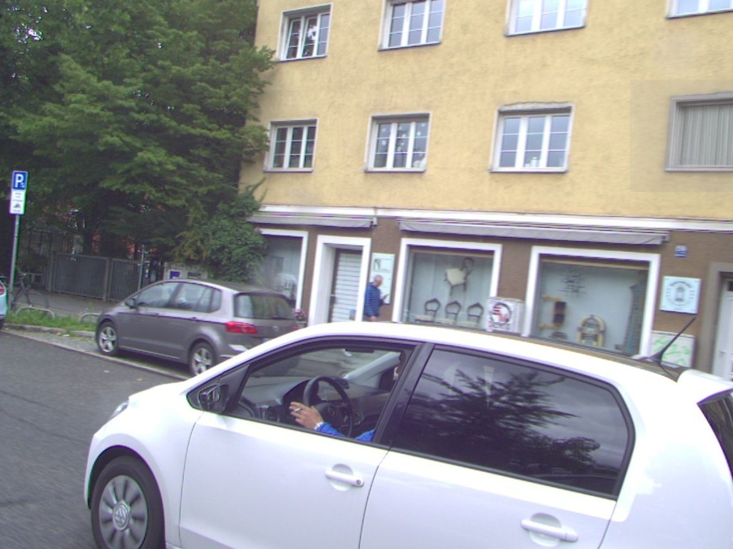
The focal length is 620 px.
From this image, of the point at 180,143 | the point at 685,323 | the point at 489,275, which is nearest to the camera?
the point at 685,323

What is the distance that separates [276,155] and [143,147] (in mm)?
3649

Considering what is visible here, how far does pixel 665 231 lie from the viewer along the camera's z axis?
12.2m

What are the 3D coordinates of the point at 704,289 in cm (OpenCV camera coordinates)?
(659, 28, 1184)

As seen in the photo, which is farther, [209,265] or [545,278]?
[209,265]

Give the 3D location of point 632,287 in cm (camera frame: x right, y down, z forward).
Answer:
(563, 26, 1294)

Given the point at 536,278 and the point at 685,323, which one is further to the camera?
the point at 536,278

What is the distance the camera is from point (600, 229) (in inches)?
505

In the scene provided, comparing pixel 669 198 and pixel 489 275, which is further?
pixel 489 275

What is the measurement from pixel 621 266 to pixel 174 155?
13.1m

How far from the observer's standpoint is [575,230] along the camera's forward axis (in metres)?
13.1

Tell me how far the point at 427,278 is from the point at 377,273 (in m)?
1.28

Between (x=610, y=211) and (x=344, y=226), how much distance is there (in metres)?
6.73

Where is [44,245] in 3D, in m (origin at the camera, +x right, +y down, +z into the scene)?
(-20.42, -1.71, 41.13)

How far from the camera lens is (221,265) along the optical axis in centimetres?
1851

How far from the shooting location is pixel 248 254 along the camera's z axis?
1777 centimetres

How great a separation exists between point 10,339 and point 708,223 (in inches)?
545

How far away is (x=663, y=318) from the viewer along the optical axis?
40.0ft

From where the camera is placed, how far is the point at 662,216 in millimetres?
12351

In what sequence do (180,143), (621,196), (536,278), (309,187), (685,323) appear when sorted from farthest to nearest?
(180,143), (309,187), (536,278), (621,196), (685,323)

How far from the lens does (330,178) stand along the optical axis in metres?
17.2

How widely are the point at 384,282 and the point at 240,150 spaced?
19.2ft

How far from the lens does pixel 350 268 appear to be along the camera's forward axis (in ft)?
56.5
